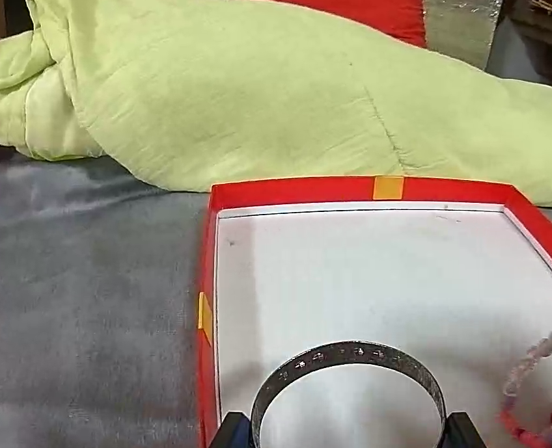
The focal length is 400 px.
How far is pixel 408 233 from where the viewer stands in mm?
297

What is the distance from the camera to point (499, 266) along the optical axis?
0.266 meters

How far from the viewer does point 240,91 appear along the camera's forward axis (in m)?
0.320

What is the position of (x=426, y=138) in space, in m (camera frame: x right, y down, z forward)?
(0.133, -0.084, 0.345)

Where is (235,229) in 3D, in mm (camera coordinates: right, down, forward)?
(-31, 4, 303)

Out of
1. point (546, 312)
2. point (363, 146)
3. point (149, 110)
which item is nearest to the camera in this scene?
point (546, 312)

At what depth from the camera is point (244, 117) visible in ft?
1.082

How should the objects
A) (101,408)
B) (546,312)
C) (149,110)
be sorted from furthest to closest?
(149,110), (546,312), (101,408)

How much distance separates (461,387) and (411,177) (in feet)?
0.610

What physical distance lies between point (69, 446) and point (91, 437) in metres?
0.014

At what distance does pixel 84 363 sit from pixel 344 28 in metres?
0.345

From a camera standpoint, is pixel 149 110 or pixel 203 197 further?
pixel 203 197

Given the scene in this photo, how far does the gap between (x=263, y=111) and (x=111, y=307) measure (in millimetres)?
193

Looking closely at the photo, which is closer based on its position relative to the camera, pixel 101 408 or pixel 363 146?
pixel 101 408

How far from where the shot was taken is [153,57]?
0.304 m

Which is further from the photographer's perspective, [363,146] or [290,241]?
[363,146]

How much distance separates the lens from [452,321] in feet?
0.728

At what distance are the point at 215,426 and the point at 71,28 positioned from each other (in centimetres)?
34.9

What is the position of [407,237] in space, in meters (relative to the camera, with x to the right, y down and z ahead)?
(0.099, 0.009, 0.292)

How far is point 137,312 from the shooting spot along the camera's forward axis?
0.241m

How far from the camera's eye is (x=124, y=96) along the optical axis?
0.300 metres

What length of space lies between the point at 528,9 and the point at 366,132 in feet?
2.534

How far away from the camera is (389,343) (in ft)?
0.687
